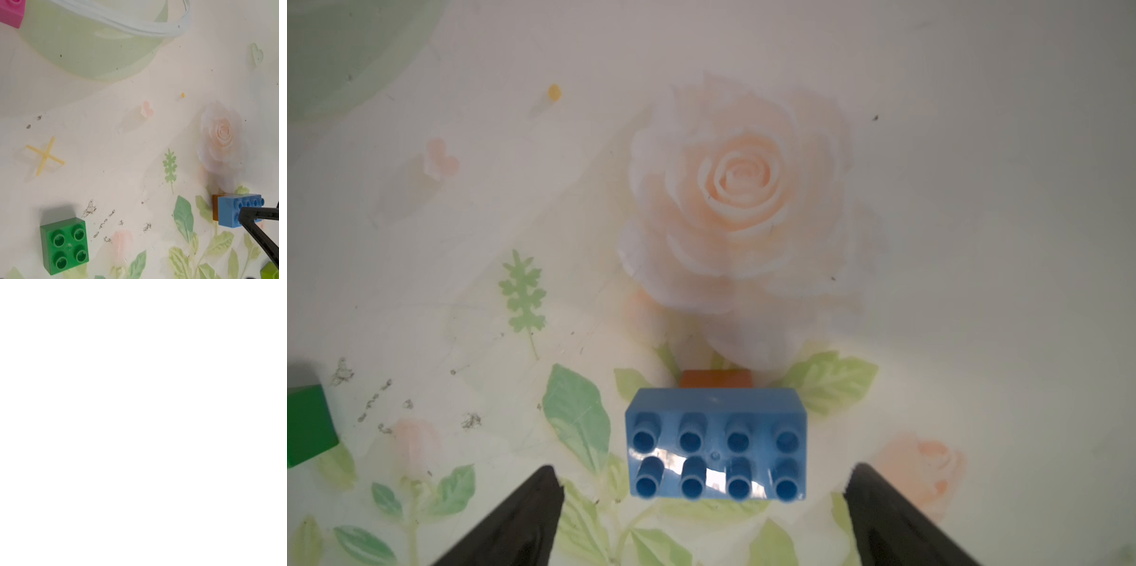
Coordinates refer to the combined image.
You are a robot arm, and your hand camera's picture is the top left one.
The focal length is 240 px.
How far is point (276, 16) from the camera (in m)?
0.44
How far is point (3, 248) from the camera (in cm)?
17.9
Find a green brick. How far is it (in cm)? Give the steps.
Position in the image: (66, 245)
Edge pixels: (42, 248), (87, 243)
Size in pixels = sqrt((87 - 42)^2 + (248 - 243)^2) = 45 px
Physical size: about 3.4 cm
Distance from the camera = focal length * physical size / size in pixels = 240 * 3.4 / 45 = 18.1 cm
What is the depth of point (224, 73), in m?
0.34
